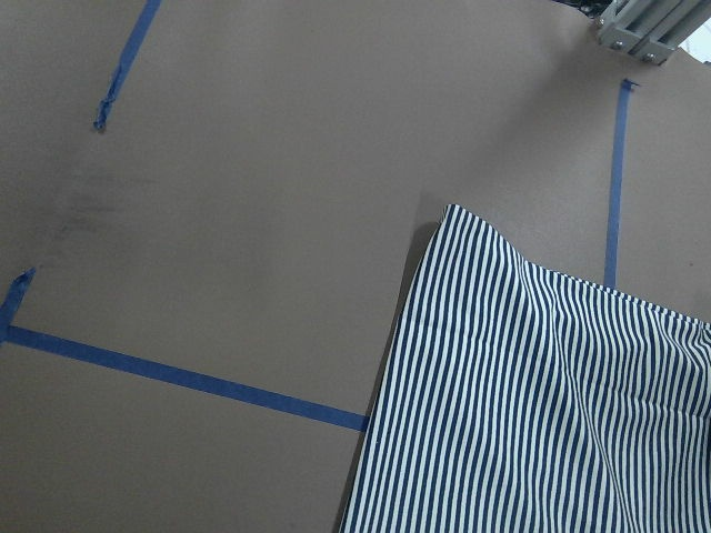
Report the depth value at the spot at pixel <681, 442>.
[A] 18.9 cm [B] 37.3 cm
B
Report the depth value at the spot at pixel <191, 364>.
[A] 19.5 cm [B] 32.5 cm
B
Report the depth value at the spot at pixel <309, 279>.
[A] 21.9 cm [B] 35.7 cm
B
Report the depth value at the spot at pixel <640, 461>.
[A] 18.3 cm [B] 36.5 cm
B
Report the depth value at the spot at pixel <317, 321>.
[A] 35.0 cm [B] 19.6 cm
A
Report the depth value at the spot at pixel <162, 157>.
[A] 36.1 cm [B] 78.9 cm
A
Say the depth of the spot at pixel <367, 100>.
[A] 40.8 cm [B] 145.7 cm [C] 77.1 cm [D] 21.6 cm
A
